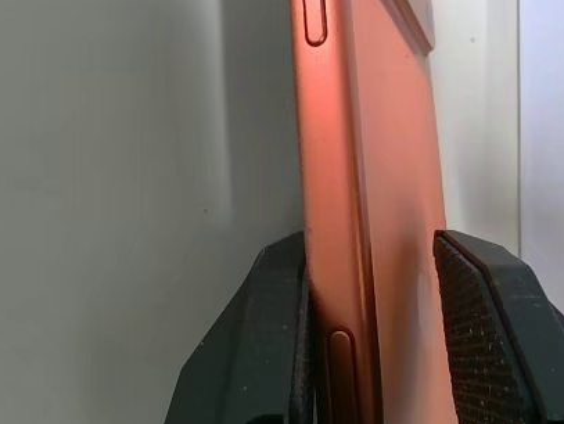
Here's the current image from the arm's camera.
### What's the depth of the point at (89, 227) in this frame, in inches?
Around 3 inches.

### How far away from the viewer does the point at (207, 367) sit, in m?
Around 0.06 metres.

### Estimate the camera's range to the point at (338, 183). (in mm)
Around 72 millimetres.

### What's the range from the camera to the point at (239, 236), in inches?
Around 4 inches.

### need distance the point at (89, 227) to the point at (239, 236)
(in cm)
Around 3 centimetres.

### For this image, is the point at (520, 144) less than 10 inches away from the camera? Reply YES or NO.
YES.

